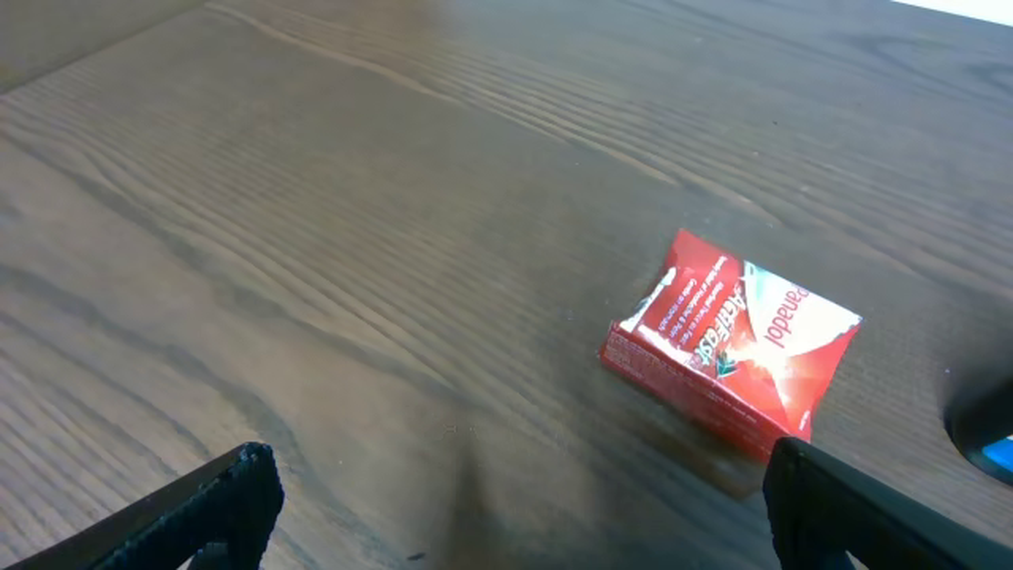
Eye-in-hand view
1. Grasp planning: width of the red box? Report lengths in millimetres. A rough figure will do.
Just about 75 mm.
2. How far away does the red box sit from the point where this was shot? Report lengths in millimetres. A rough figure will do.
I'd estimate 203 mm.
